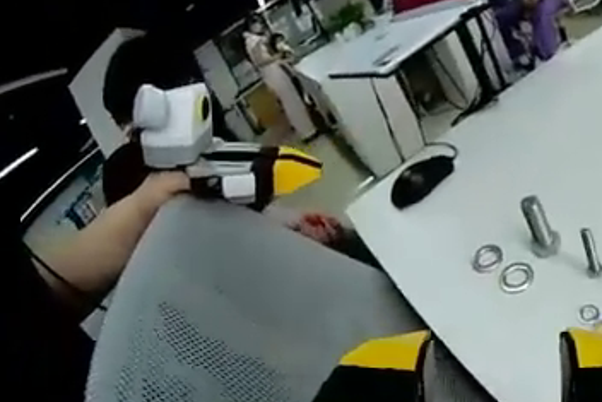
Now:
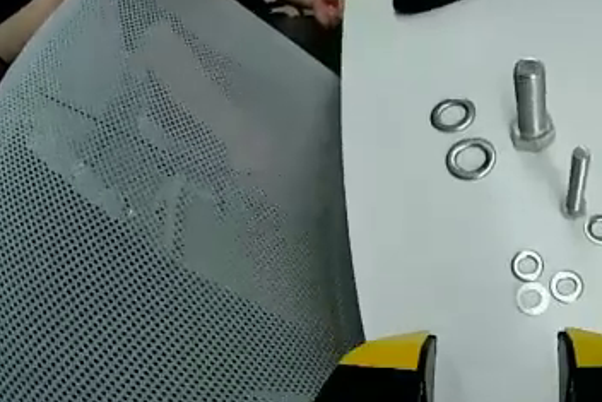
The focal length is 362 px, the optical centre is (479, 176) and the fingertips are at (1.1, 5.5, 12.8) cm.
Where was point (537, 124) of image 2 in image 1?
[547, 235]
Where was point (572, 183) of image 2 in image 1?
[588, 256]
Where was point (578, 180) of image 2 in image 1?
[591, 250]
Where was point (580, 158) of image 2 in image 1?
[586, 233]
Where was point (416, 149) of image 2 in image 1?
[475, 289]
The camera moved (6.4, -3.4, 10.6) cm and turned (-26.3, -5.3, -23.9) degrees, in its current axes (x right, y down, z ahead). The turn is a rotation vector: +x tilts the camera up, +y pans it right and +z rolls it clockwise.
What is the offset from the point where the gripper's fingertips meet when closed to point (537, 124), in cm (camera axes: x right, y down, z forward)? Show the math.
Same point in image 1: (547, 235)
Lens distortion: small
Corrected for the turn = (547, 235) rotated by (26.3, 5.3, 23.9) degrees = (588, 101)
Parallax in x = 588 - 537 = 51 px
Pixels from centre = 588 - 479 = 109 px
Depth = (focal length * move right - pixels from centre * move ahead) / parallax = (362 * 6.4 - 109 * 10.6) / 51 = (2316.8 - 1155.4) / 51 = 1161.4 / 51 = 22.8 cm
Right of the camera = (x - centre x) * depth / focal length = (537 - 479) * 22.8 / 362 = 3.7 cm
Down from the camera = (y - centre y) * depth / focal length = (124 - 176) * 22.8 / 362 = -3.3 cm
Offset = (right, down, depth) - fingertips = (3.7, -3.3, 22.8) - (1.1, 5.5, 12.8) = (2.6, -8.8, 10.0) cm
If I closed now, would that point be between the fingertips? no
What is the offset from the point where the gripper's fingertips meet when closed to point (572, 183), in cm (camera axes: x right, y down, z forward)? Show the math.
Same point in image 1: (588, 256)
Lens distortion: too large to triangulate
Depth by eye: about 19.3 cm
Right of the camera = (x - centre x) * depth / focal length = (572 - 479) * 19.3 / 362 = 5.0 cm
Down from the camera = (y - centre y) * depth / focal length = (183 - 176) * 19.3 / 362 = 0.4 cm
Offset = (right, down, depth) - fingertips = (5.0, 0.4, 19.3) - (1.1, 5.5, 12.8) = (3.9, -5.1, 6.5) cm
If I closed now, would that point be between the fingertips? no
